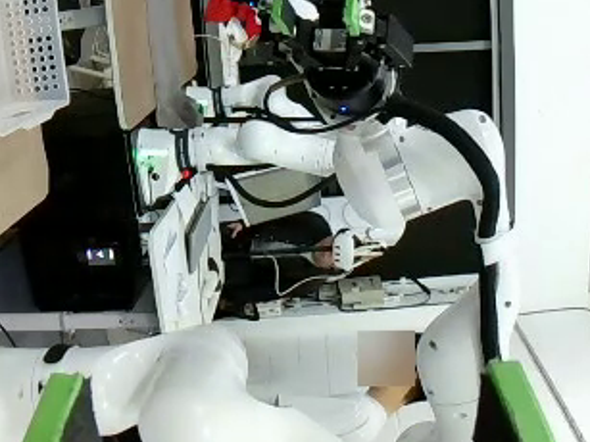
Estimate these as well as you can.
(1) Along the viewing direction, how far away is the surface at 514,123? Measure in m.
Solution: It's 4.34 m away.
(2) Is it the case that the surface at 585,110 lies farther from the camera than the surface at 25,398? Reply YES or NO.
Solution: YES
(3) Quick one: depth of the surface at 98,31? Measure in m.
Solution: The surface at 98,31 sits about 2.60 m away.
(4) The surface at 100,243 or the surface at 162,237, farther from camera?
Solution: the surface at 100,243
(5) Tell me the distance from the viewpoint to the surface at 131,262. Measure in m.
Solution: Maybe 2.79 m.
